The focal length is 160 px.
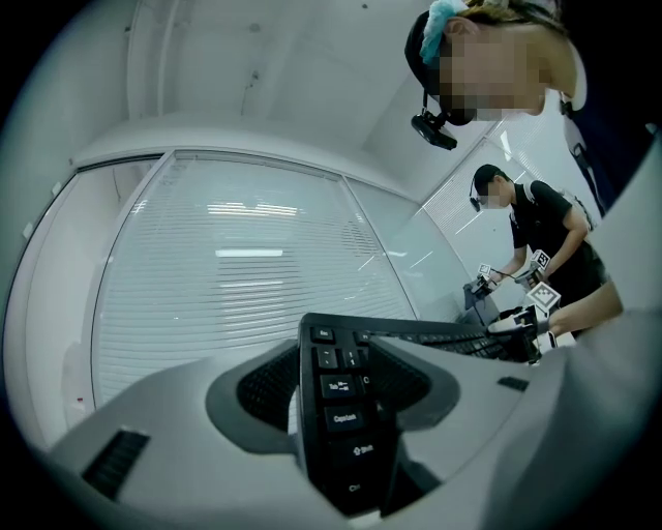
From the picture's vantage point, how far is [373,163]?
53.68 inches

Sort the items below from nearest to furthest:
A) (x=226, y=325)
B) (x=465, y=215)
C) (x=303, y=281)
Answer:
(x=226, y=325)
(x=303, y=281)
(x=465, y=215)

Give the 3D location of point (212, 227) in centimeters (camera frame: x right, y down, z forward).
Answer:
(-39.2, -12.5, 43.2)

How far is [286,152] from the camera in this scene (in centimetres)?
80.9

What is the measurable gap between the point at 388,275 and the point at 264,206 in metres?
0.61

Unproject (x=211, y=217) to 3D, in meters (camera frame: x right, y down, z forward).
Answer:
(-0.411, -0.162, 0.442)

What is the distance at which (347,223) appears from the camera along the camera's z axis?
2.443 feet

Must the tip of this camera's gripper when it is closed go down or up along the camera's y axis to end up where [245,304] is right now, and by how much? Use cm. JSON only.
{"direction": "down", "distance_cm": 5.4}

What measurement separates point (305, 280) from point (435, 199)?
190.3cm

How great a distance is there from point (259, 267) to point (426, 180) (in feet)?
6.87

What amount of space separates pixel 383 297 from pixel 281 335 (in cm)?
42.1

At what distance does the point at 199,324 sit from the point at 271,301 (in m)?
0.20

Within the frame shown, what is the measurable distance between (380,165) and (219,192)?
1.52 metres

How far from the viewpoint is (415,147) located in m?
1.60

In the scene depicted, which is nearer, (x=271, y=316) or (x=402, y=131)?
(x=271, y=316)

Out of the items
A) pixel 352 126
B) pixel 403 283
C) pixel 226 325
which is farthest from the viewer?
pixel 352 126

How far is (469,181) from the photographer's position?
126.3 centimetres

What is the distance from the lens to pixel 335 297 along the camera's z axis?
1.718ft

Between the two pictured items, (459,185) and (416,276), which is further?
(459,185)

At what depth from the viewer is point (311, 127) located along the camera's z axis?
3.865 ft

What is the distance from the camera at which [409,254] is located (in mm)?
866

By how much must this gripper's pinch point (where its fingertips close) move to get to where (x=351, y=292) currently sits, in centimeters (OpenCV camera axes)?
(6.1, 4.6, 45.2)

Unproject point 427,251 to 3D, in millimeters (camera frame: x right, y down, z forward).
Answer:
(685, -102, 1016)

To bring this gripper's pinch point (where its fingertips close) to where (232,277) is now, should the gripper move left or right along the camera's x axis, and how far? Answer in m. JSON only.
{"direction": "left", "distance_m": 0.292}

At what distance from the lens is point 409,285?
731 millimetres

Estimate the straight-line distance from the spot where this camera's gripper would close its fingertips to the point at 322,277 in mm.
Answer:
428

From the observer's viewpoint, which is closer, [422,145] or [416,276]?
[416,276]
